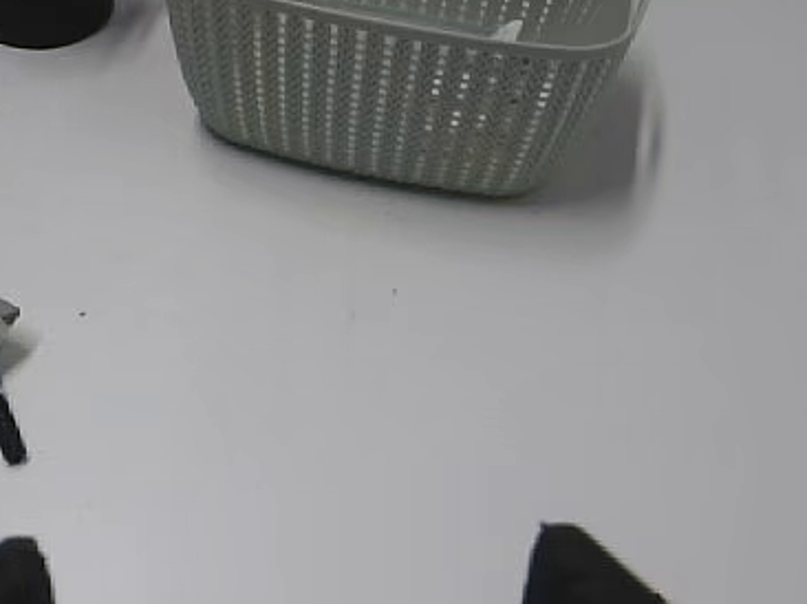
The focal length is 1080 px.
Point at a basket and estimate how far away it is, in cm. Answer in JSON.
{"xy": [406, 42], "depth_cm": 42.1}
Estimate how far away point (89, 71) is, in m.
0.53
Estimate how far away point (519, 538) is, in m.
0.38
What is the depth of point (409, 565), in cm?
37.2
